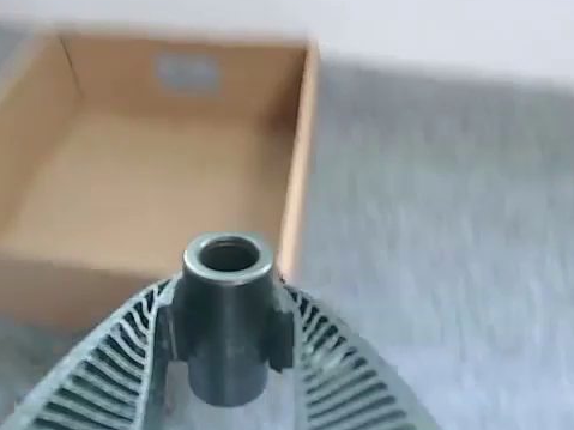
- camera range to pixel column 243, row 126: 15.4 inches.
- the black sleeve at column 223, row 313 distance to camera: 4.1 inches.
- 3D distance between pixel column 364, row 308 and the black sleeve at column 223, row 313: 7.8 inches.
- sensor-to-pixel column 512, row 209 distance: 13.4 inches.
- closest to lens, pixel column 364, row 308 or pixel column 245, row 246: Pixel column 245, row 246.
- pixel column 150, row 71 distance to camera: 15.1 inches.
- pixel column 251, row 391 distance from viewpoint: 4.7 inches.
